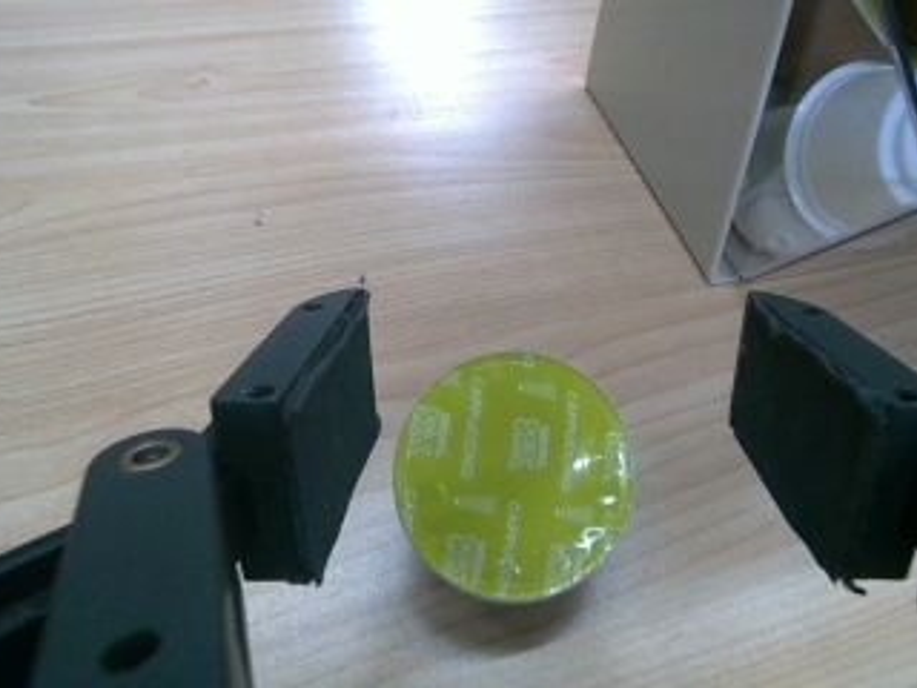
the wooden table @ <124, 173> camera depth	22.6cm
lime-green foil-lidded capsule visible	Y
